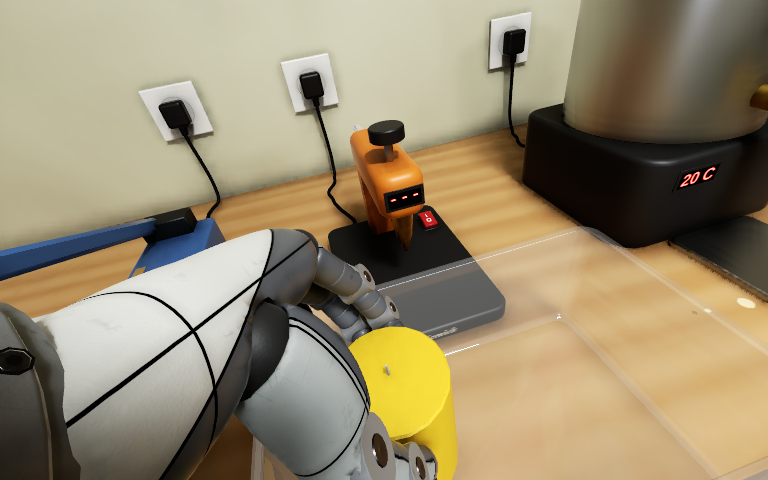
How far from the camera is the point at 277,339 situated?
8.0 cm

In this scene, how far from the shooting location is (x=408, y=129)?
0.684 meters

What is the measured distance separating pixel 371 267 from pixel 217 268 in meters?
0.317

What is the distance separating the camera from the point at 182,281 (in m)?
0.070

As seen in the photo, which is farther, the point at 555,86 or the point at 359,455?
the point at 555,86

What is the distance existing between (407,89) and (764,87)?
0.480m

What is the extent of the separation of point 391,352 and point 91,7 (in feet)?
2.112

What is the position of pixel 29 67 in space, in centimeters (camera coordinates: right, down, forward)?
(-52.3, -25.4, 48.4)

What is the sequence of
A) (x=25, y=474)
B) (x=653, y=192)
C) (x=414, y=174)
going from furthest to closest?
1. (x=653, y=192)
2. (x=414, y=174)
3. (x=25, y=474)

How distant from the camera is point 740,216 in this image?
1.269ft

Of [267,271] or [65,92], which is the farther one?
[65,92]

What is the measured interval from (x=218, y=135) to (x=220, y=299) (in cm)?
62.4

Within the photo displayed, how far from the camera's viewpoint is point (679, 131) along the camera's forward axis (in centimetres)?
33.0

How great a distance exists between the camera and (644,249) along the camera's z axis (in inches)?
14.88

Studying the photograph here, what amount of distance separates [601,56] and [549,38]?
0.389 meters

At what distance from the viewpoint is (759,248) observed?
0.344 meters

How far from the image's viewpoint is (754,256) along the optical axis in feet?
1.104

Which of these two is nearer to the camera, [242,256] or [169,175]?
[242,256]

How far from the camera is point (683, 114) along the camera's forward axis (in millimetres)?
321

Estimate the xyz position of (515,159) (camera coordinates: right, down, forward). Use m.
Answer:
(0.243, -0.149, 0.607)

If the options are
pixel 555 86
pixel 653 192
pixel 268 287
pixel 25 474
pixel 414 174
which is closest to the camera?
pixel 25 474

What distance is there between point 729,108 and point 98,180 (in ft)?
2.903

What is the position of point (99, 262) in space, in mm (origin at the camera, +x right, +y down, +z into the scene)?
(-462, 37, 532)
